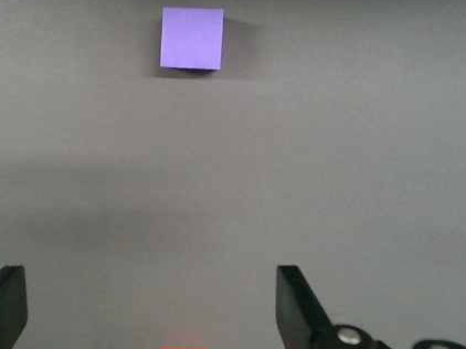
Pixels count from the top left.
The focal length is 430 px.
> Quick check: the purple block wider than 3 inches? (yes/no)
no
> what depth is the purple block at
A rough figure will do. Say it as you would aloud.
seventeen inches
